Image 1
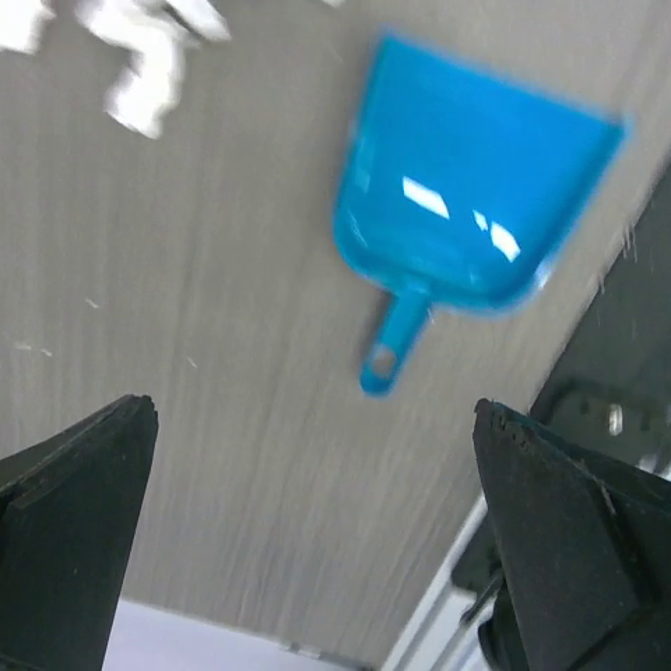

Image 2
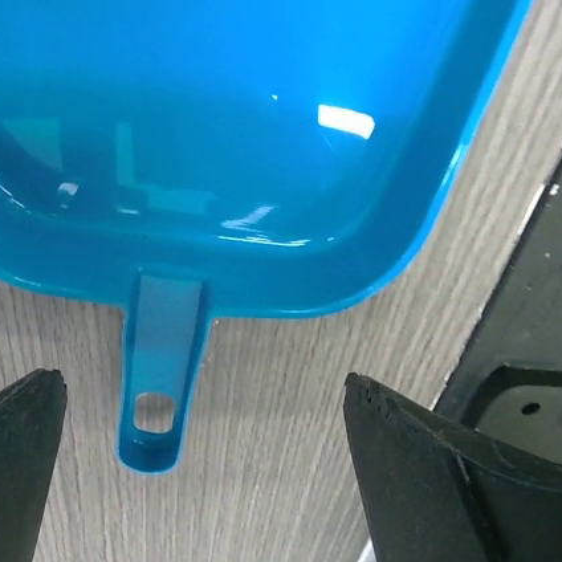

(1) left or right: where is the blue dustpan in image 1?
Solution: Right.
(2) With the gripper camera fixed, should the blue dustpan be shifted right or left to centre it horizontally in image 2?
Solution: Right.
